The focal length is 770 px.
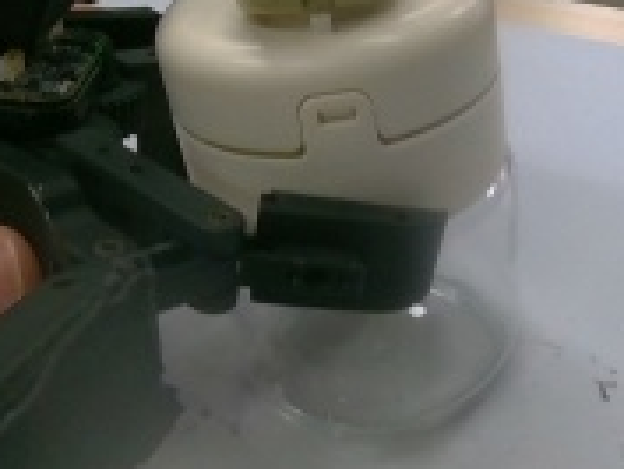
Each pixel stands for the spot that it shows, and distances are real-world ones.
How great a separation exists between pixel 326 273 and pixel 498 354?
0.317ft

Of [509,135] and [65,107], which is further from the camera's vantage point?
[509,135]

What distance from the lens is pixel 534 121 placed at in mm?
340

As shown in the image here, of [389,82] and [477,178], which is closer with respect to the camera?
[389,82]

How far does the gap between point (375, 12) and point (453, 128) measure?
0.03m

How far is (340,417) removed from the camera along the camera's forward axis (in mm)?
222

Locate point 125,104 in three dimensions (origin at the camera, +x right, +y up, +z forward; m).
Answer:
(-0.046, 0.033, 0.202)

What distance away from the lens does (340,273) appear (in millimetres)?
153

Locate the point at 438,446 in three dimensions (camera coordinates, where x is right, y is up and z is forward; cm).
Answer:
(3.5, -5.8, 20.8)

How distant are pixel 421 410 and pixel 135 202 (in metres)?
0.11

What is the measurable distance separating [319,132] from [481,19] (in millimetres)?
44

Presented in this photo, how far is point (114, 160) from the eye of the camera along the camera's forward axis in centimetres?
16.2

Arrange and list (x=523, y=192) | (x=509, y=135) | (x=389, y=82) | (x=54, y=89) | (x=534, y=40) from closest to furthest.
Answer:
(x=389, y=82) → (x=54, y=89) → (x=523, y=192) → (x=509, y=135) → (x=534, y=40)

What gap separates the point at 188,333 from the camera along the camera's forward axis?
26.7 cm

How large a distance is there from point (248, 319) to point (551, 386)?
0.10 m

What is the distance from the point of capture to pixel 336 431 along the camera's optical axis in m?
0.22

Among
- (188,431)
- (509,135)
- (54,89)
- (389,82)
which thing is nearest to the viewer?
(389,82)

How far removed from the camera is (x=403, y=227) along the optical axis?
0.15m

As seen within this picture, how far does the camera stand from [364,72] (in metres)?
0.15

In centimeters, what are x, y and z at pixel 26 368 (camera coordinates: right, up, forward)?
(-2.4, -1.1, 7.0)

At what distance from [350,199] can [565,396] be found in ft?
0.32

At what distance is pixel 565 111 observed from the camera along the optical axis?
34.2 centimetres
